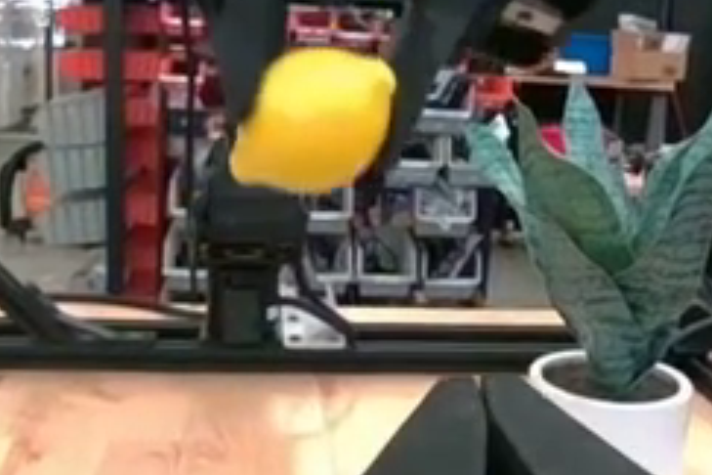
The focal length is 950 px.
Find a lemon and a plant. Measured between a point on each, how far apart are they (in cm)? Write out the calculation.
Lemon: pixel (314, 127), depth ≈ 28.4 cm
Plant: pixel (616, 244), depth ≈ 49.5 cm
Gap across the image ≈ 14.6 cm
Depth gap = 49.5 - 28.4 = 21.1 cm
Total distance = sqrt(gap across the image^2 + depth gap^2) = sqrt(14.6^2 + 21.1^2) = 25.7 cm
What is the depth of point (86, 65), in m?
2.78
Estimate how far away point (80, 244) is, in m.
2.84
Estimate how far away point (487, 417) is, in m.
0.09
